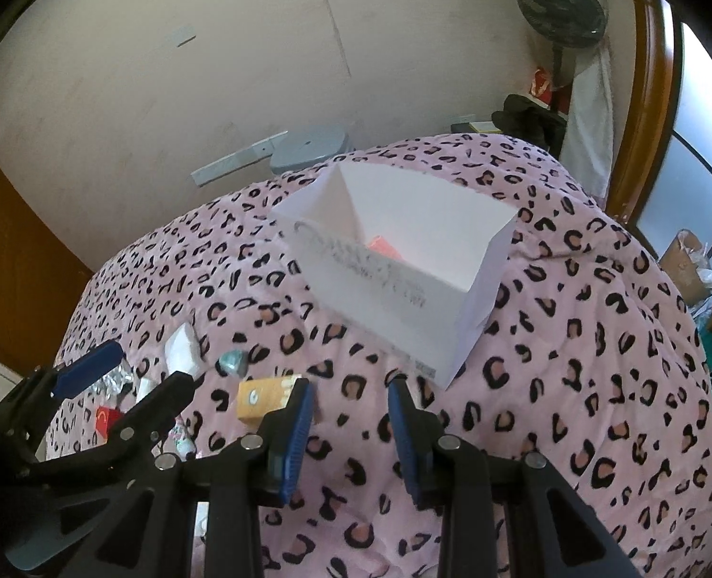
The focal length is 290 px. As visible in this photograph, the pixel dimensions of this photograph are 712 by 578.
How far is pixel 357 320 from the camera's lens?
0.32 m

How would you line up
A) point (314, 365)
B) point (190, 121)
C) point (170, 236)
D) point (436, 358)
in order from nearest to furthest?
point (436, 358), point (314, 365), point (170, 236), point (190, 121)

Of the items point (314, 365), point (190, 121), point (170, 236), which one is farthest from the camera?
point (190, 121)

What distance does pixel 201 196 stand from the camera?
1277 millimetres

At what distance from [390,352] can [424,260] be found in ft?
0.36

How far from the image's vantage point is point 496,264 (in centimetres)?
21.4

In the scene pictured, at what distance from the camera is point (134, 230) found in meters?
1.31

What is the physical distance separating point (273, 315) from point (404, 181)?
0.25 m

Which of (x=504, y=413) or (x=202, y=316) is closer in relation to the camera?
(x=504, y=413)

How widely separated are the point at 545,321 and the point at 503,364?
3.25 inches

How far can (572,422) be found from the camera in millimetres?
236

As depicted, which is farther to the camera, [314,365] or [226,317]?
[226,317]

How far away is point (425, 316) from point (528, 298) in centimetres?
20.9

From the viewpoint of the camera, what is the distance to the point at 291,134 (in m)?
1.05

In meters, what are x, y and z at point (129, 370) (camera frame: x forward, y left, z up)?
(0.398, 0.412, -0.140)

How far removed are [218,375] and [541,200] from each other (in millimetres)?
574

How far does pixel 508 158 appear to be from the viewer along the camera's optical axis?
516mm

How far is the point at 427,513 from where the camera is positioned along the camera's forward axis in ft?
0.74

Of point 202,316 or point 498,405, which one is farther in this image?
point 202,316

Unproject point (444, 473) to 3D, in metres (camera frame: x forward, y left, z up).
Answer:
(0.067, -0.025, -0.051)

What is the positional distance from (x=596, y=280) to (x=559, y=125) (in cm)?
98.8

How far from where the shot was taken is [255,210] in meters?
0.58

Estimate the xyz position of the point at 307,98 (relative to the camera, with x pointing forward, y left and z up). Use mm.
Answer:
(1008, 194, 788)
